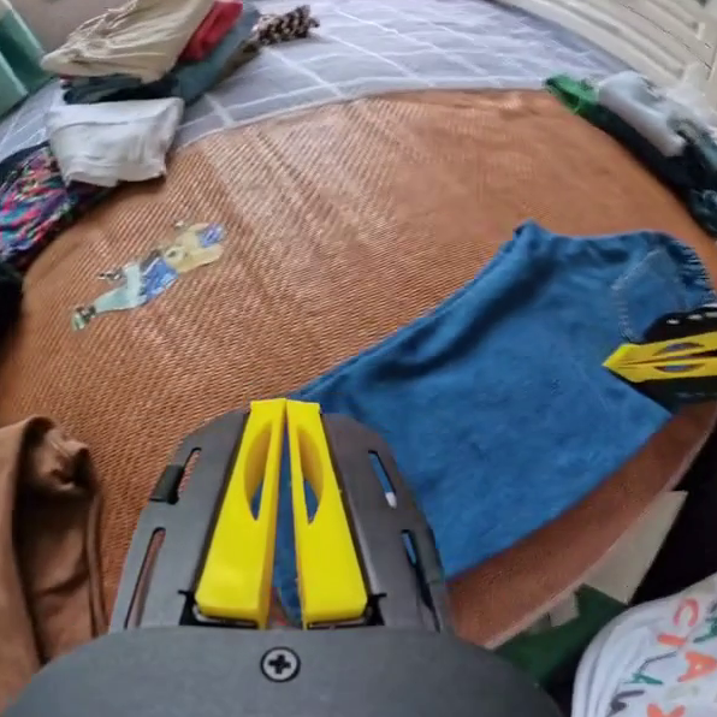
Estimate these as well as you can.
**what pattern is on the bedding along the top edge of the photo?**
It has a grid of thin white lines on a grey background.

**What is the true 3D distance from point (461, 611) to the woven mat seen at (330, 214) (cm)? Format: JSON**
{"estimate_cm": 66.3}

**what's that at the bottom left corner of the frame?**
It's a crumpled piece of brown fabric, probably clothing.

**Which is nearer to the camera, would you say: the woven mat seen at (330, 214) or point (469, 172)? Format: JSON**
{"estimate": "woven mat seen at (330, 214)"}

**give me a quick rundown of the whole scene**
Two yellow-tipped grippers are over a blue garment spread on a brown woven mat. Folded clothes are stacked at the upper left, and more fabric items sit around the edges. Grey checked bedding shows behind the mat.

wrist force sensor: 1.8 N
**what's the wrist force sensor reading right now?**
1.8 N

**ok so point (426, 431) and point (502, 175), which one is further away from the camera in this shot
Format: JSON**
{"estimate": "point (502, 175)"}

